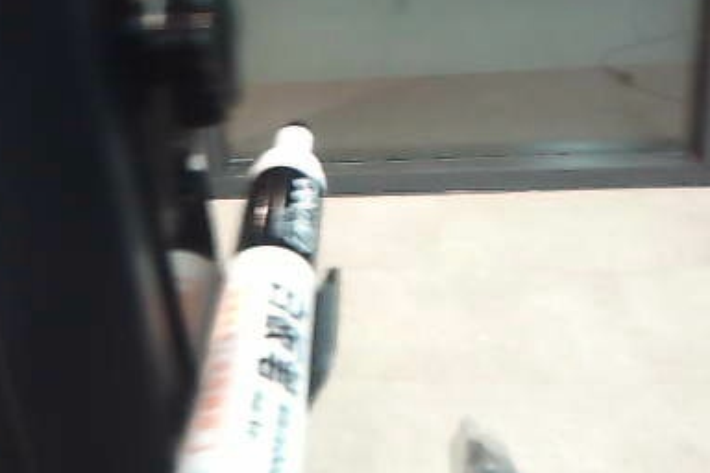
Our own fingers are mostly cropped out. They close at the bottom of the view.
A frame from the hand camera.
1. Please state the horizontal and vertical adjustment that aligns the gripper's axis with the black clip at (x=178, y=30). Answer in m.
It's 0.002 m left and 0.043 m up.
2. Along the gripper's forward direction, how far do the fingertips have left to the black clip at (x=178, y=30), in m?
I'd say 0.021 m.
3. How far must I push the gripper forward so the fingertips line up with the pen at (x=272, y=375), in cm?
About 1.3 cm along the axis.
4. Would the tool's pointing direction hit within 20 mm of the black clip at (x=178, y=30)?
no
